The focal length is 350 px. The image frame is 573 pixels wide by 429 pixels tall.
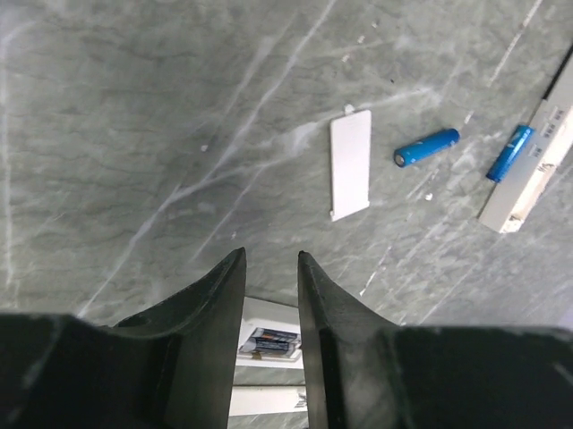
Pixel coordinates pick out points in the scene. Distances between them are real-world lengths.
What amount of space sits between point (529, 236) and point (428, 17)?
298 mm

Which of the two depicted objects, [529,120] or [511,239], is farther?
[511,239]

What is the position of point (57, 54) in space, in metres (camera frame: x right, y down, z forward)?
(-0.071, -0.051, 0.109)

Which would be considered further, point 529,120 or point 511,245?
point 511,245

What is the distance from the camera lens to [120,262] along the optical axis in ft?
0.511

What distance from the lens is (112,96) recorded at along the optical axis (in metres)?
0.122

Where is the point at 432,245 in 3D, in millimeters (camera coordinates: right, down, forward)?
(117, 23, 278)

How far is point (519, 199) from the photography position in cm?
26.3

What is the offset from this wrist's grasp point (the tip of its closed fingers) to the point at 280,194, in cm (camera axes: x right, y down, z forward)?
(0.4, -2.9, 3.0)

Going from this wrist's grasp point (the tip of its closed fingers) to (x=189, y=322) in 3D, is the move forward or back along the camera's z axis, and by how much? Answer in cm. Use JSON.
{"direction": "back", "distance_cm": 7.6}

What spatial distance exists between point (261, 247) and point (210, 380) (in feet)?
0.370

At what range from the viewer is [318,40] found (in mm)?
147

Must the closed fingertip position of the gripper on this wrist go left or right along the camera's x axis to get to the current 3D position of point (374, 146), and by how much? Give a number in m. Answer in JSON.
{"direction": "right", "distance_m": 0.055}

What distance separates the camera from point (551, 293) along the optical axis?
1.704 feet

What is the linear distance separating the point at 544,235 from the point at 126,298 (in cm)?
42.5

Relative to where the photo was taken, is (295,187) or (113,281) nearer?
(113,281)

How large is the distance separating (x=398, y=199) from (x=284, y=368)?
153mm

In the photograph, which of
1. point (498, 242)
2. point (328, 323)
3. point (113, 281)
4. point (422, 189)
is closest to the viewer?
point (328, 323)

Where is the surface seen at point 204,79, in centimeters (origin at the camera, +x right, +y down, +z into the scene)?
(-3.1, -5.2, 13.3)

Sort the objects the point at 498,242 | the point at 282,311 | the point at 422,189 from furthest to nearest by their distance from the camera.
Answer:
1. the point at 498,242
2. the point at 422,189
3. the point at 282,311

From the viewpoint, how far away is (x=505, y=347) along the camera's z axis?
0.105 ft

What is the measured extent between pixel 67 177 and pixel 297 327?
5.70 inches

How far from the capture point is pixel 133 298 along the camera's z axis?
0.553 ft

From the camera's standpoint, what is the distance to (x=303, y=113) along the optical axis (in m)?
0.161

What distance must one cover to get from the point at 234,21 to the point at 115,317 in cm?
14.3

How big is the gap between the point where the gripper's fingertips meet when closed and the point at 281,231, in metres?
0.044

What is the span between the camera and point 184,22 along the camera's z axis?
121mm
